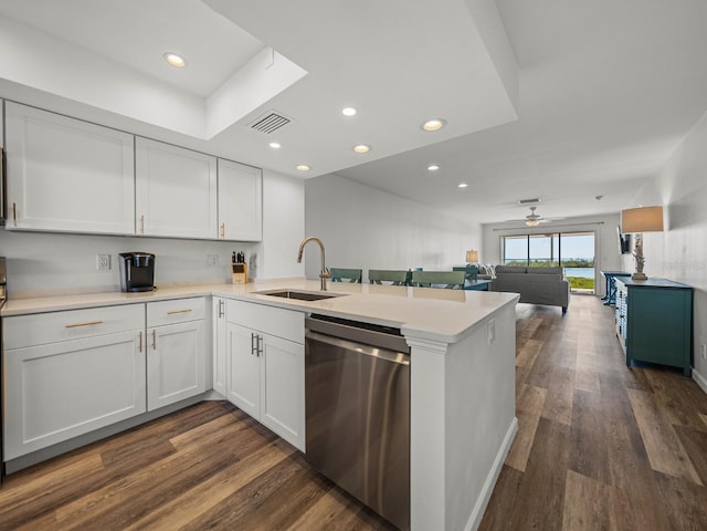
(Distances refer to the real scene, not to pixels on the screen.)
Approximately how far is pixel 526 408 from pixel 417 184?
4145 mm

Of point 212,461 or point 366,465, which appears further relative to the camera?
point 212,461

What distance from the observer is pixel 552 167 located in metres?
4.43

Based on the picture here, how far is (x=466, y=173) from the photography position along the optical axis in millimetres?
4742

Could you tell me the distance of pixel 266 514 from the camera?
1.30 m

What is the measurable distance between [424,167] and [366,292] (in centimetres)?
305

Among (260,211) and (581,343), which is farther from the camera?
(581,343)

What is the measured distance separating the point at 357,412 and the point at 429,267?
22.6 ft

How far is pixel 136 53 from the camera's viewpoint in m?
1.86

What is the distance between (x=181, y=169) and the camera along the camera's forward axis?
8.24ft

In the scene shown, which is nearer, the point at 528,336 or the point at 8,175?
the point at 8,175

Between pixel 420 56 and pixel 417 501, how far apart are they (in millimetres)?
1904

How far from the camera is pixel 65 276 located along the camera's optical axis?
2174 mm

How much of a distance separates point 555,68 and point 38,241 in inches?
153

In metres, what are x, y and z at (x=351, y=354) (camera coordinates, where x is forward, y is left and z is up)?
(1.29, 0.01, -0.39)

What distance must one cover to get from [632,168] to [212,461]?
6.40 m

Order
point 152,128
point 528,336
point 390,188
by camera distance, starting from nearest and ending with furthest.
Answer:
point 152,128, point 528,336, point 390,188

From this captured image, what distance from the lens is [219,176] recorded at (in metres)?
2.77

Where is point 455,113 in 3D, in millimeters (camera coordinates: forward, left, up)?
(1919, -676, 1005)

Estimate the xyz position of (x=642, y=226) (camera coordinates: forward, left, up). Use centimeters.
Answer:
(360, -358, 49)

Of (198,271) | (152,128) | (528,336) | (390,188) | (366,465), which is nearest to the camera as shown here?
(366,465)

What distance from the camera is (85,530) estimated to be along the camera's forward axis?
4.05ft

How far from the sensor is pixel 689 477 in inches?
59.1
